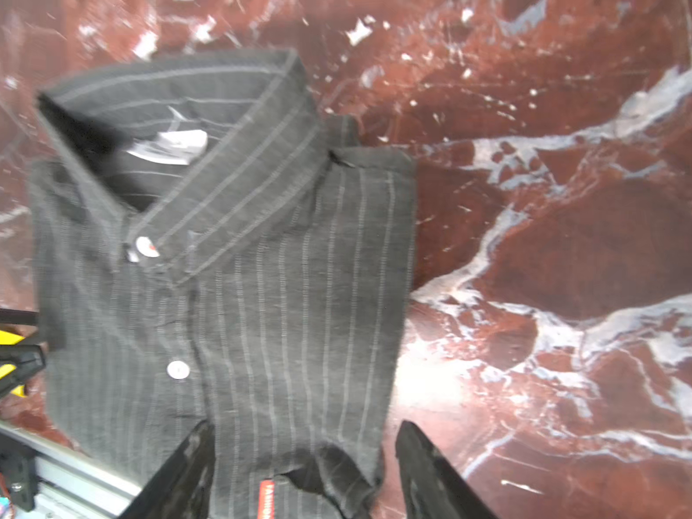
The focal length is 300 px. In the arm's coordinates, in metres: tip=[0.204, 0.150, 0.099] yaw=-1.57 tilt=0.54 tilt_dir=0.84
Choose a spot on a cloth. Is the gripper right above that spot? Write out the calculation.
Cloth: at (223, 277)
Spot straight below the gripper: (345, 363)
Error right in the image ~ -0.064 m
Error up in the image ~ 0.037 m
Image right, in the arm's axes = (cos(yaw), sin(yaw)) = (cos(-1.57), sin(-1.57)) = (0.001, -1.000)
Image up, in the arm's axes = (-sin(yaw), cos(yaw)) = (1.000, 0.001)
Move = error right * image right + error up * image up = -0.064 * (0.001, -1.000) + 0.037 * (1.000, 0.001) = (0.037, 0.064) m
Goal = tip + move = (0.204, 0.150) + (0.037, 0.064) = (0.241, 0.214) m
Distance to move = sqrt(0.037**2 + 0.064**2) = 0.074 m
Lined up (within 0.02 m)? 0.074 >= 0.02, so no
